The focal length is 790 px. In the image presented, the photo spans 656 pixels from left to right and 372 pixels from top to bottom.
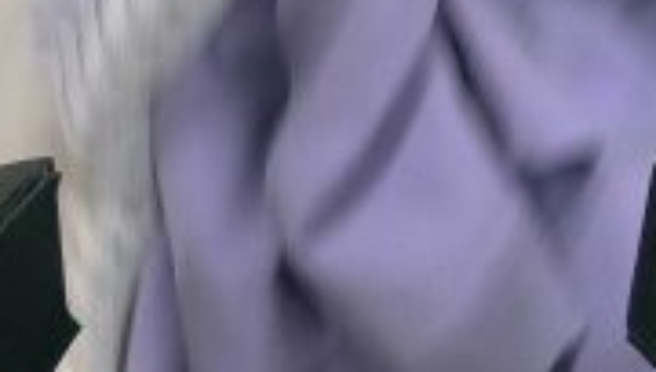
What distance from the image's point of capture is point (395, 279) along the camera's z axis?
10.6cm

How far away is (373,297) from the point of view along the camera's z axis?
106 mm

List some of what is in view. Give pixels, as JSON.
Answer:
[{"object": "lilac garment", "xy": [395, 264]}]

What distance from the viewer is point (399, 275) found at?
4.16 inches

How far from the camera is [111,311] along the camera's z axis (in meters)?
0.14
